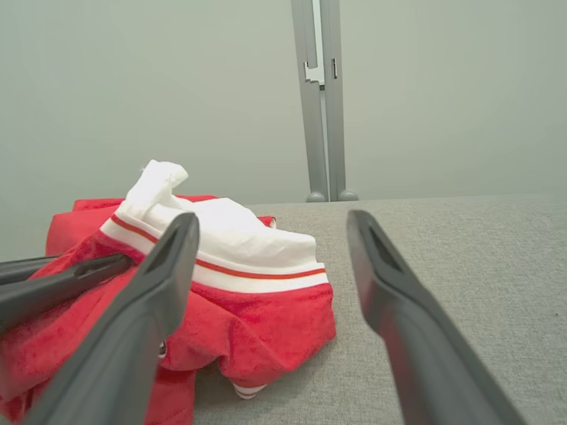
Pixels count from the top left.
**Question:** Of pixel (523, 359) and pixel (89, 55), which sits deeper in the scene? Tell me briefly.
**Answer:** Pixel (89, 55).

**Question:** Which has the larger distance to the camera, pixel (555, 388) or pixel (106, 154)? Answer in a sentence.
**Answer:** Pixel (106, 154), it's more distant.

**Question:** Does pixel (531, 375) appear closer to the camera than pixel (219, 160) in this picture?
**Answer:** yes

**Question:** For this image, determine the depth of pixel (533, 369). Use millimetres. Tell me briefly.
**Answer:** Depth: 248 millimetres.

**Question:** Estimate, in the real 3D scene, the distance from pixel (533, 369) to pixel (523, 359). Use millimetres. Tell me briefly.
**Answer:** Roughly 8 millimetres.

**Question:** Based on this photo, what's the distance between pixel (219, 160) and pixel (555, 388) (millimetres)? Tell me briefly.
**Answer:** About 668 millimetres.

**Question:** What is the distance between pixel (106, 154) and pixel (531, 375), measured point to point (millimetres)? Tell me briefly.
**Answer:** Straight line: 830 millimetres.

